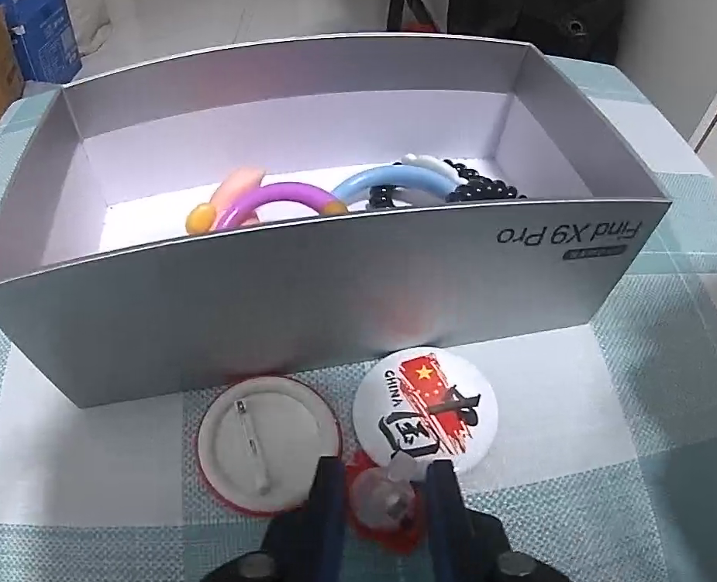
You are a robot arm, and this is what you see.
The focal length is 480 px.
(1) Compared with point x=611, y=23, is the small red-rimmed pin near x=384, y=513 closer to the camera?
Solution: Yes.
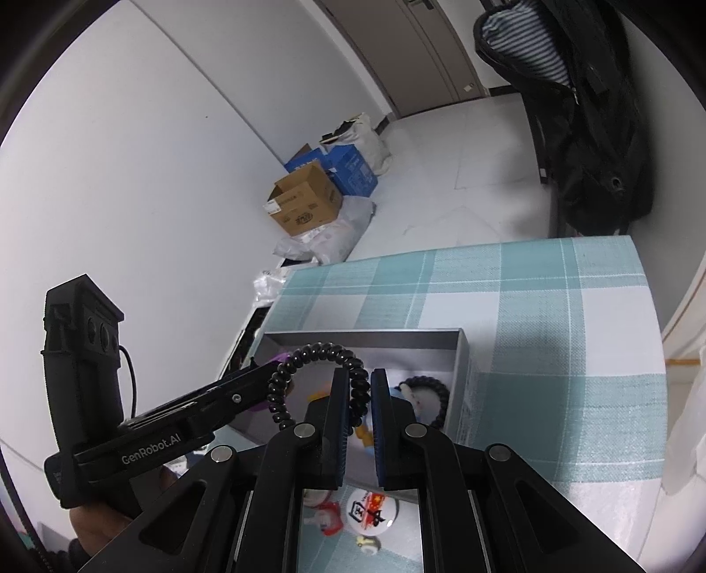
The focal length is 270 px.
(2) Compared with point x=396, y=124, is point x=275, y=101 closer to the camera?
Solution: Yes.
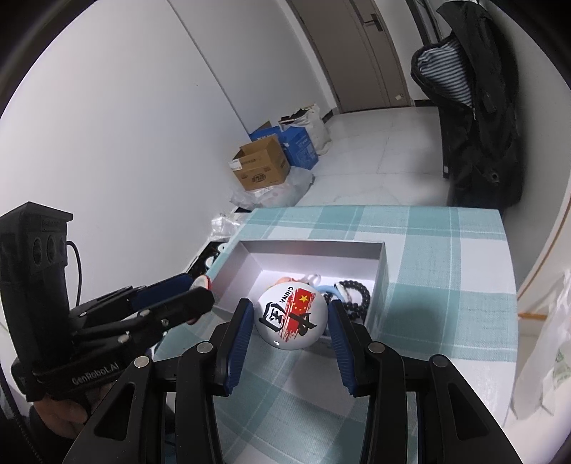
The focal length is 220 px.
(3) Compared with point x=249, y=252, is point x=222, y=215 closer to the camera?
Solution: No.
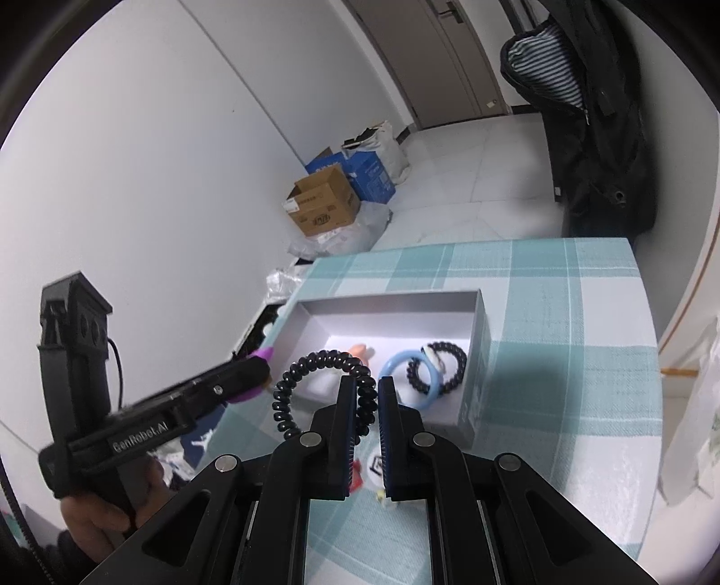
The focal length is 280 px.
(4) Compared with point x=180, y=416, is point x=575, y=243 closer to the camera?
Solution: No.
